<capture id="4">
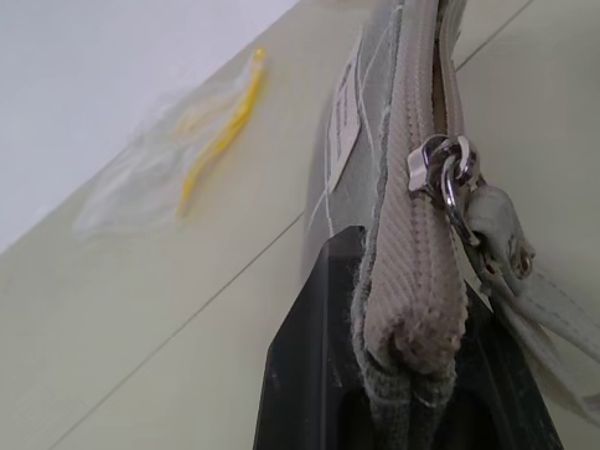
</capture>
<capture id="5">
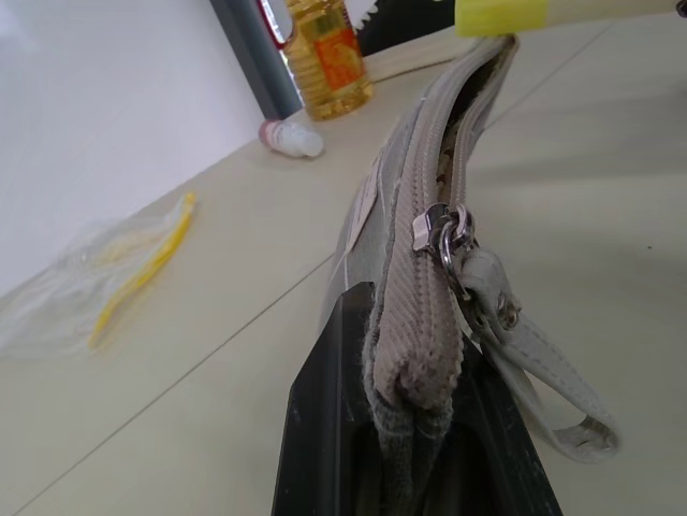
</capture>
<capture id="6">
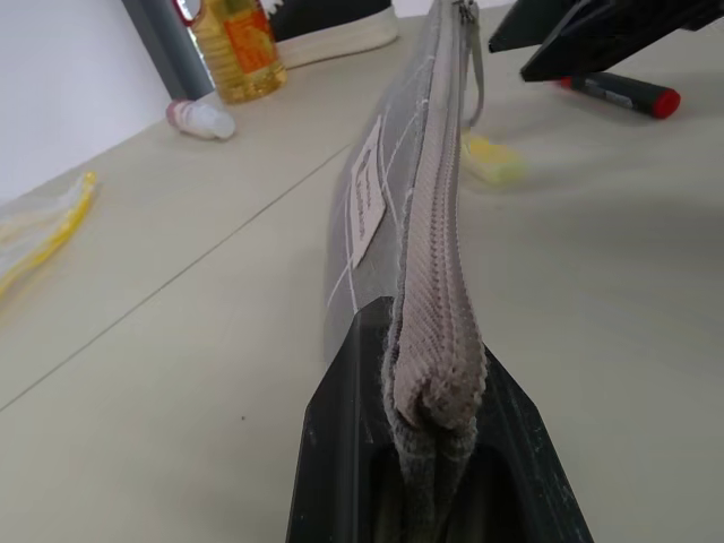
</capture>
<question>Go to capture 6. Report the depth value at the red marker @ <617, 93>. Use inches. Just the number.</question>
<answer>12</answer>
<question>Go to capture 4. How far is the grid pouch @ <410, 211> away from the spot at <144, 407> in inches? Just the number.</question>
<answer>8</answer>
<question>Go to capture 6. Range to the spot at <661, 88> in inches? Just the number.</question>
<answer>11</answer>
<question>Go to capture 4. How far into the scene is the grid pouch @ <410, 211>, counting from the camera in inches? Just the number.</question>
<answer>3</answer>
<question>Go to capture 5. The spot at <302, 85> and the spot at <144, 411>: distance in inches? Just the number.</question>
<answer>18</answer>
